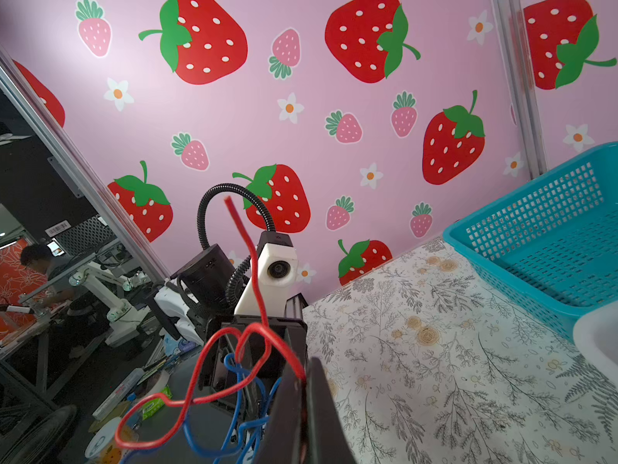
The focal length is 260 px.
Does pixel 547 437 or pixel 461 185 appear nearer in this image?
pixel 547 437

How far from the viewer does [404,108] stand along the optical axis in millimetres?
635

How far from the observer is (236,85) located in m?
0.587

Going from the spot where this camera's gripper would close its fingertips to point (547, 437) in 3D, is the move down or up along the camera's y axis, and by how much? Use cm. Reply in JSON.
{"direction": "down", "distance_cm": 16.4}

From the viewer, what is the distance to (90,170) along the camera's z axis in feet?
2.014

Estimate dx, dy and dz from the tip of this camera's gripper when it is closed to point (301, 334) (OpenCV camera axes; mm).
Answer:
(-6, 49, 171)

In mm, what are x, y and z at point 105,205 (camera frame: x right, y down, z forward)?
(-496, -62, 624)

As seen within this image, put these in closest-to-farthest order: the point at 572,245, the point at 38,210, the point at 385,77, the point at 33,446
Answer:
the point at 572,245
the point at 385,77
the point at 38,210
the point at 33,446

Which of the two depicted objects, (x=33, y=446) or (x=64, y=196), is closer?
(x=64, y=196)

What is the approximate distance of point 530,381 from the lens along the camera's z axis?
0.345m

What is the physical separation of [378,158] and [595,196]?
0.417m

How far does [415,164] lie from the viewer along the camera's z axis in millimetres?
683

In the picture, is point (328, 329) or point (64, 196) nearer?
point (328, 329)

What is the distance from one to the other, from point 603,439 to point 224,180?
28.17 inches

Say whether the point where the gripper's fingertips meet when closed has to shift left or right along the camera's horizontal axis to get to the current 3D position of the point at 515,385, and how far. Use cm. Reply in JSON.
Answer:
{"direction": "right", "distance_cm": 27.3}

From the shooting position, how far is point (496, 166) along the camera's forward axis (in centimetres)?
70.5

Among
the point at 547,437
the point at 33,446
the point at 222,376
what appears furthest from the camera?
the point at 33,446

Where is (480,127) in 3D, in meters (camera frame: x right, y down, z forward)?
(0.440, -0.253, 0.667)

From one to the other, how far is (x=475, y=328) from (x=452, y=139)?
17.73 inches

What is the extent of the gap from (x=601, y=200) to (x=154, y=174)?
3.108ft

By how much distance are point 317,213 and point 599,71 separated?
61.6cm

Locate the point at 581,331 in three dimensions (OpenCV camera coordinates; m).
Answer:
(0.268, 0.091, 0.262)

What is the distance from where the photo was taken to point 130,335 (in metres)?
1.132

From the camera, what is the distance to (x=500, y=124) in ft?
2.198

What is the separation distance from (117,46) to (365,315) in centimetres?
76.8

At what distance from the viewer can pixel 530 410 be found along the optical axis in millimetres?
321

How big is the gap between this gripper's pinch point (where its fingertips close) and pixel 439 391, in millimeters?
387
